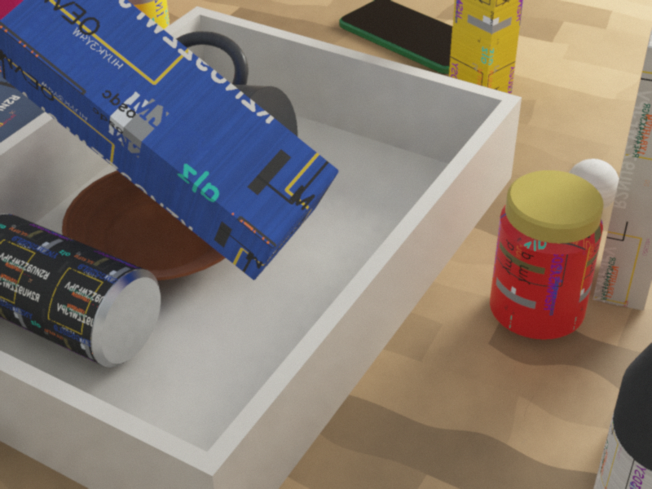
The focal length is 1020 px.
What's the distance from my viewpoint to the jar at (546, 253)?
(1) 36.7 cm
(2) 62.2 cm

2

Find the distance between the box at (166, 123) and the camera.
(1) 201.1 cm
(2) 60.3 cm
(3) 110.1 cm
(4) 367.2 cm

2

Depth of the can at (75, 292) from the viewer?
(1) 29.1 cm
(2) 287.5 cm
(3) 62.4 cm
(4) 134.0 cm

3

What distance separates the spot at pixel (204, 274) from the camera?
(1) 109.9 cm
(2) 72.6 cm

2

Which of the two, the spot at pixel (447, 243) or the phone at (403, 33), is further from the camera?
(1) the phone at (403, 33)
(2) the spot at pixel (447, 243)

1

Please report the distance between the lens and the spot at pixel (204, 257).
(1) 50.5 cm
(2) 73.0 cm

2

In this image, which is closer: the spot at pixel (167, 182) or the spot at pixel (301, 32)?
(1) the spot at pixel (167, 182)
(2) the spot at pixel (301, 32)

1

